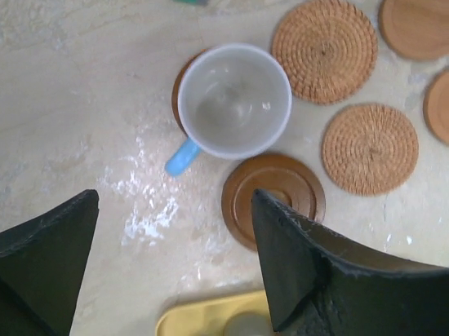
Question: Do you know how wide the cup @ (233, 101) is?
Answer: About 8.0 cm.

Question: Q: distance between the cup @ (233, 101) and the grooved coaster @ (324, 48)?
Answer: About 10.8 cm.

